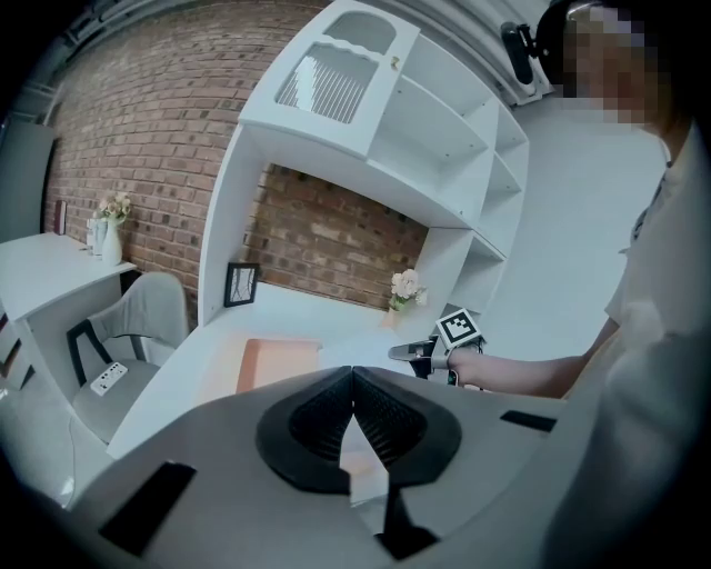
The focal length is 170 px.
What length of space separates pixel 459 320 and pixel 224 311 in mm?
638

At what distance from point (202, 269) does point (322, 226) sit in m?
0.453

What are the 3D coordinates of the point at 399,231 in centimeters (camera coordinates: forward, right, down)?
(73.6, 21.4, -24.7)

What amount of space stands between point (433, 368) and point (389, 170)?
0.439m

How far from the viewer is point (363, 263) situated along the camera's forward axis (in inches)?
29.19

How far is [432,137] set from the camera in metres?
0.486

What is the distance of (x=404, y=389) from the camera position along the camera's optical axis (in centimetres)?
7.2

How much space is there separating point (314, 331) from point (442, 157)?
88.8 centimetres

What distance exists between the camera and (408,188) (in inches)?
15.38

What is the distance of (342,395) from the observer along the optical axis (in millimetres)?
91

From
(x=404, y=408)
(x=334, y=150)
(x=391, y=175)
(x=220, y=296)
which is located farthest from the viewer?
(x=220, y=296)

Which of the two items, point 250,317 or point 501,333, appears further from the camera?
point 501,333

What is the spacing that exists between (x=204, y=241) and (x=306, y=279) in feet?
1.403

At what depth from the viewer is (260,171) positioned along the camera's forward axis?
45.4cm

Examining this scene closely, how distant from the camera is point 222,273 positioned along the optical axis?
426 mm

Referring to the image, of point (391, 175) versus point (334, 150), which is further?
point (391, 175)

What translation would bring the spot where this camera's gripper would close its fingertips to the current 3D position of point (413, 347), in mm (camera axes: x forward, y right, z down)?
(209, 116, 74)

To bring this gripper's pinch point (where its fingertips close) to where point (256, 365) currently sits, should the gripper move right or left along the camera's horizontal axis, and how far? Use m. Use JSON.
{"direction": "left", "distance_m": 0.226}

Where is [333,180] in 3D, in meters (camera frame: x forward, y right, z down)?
(0.514, -0.065, -0.357)

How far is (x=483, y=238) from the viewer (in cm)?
49.3

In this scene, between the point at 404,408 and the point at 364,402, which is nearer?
the point at 404,408

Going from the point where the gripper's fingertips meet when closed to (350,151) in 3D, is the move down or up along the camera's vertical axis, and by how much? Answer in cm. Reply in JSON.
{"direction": "up", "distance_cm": 34.4}

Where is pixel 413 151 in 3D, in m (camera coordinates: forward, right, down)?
(0.563, 0.253, -0.555)

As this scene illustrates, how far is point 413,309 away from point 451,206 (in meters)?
0.437

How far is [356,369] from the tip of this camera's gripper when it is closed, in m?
0.010

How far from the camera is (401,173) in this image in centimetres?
58.5

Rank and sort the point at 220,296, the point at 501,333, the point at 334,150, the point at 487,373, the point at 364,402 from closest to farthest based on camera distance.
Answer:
the point at 364,402, the point at 487,373, the point at 334,150, the point at 220,296, the point at 501,333
